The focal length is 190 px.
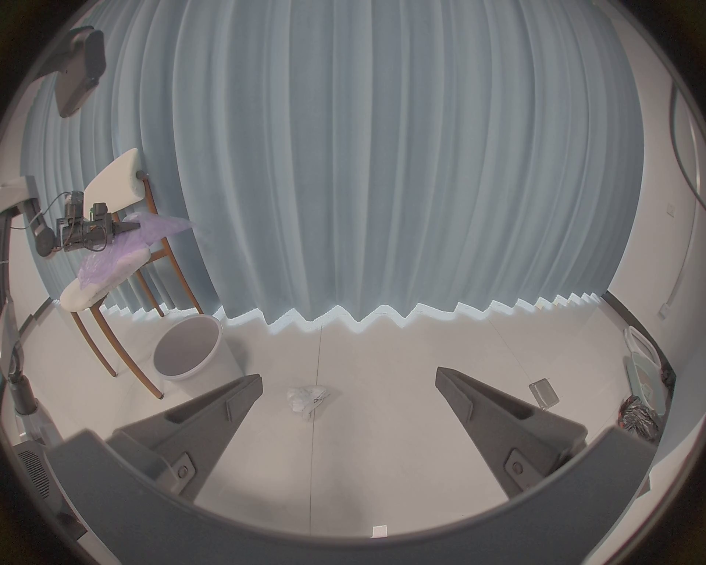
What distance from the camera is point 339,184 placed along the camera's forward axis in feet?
1.766

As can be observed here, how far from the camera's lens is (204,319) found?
1.596ft

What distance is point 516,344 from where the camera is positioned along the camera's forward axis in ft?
2.098

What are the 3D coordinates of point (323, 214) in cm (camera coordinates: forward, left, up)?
(59.2, 8.6, 23.0)

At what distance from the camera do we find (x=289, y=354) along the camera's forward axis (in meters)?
0.667

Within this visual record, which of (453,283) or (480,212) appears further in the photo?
(453,283)

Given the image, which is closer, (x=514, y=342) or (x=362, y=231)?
(x=362, y=231)

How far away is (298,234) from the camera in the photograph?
1.867ft

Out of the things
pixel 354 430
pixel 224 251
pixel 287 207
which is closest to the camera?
pixel 354 430

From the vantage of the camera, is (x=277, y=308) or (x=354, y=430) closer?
(x=354, y=430)

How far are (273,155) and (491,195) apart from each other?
28.35 inches

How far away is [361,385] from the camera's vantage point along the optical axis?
22.52 inches

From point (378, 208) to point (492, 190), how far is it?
40.4 centimetres

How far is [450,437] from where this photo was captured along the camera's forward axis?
16.03 inches

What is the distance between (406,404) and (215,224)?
0.886m

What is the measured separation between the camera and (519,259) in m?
0.657

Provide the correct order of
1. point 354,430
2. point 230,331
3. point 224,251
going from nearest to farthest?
point 354,430 → point 224,251 → point 230,331

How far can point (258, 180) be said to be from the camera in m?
0.535

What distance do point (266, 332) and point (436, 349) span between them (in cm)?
69.5

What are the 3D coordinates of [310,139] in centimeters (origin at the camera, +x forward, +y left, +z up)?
(45.3, 11.2, 41.1)

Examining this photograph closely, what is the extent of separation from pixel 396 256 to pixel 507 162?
1.723 ft

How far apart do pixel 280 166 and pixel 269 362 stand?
654 millimetres

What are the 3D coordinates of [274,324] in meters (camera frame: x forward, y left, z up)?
(0.793, 0.332, -0.173)
